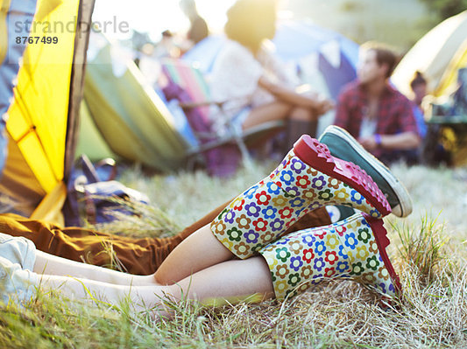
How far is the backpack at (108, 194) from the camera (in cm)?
155.7
